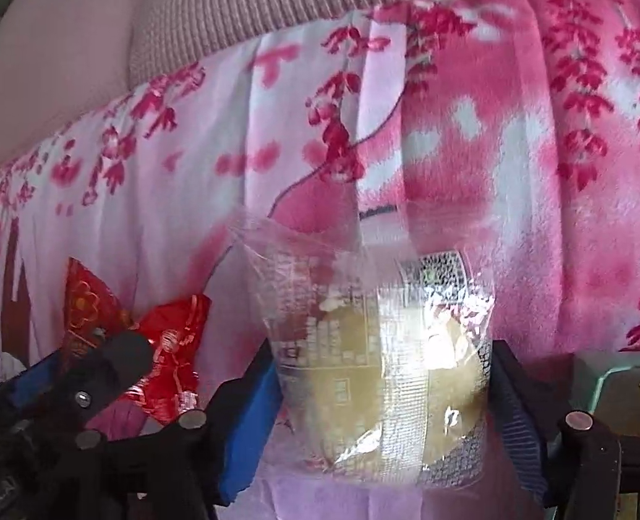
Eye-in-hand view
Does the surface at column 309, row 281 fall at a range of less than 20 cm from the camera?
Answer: yes
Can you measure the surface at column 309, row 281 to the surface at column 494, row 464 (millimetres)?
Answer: 93 mm
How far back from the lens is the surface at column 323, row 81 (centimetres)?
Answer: 15.0 cm
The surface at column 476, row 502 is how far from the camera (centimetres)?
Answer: 11.2 cm
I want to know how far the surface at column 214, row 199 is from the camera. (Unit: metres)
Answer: 0.164 m
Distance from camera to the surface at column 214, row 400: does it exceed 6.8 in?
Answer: no
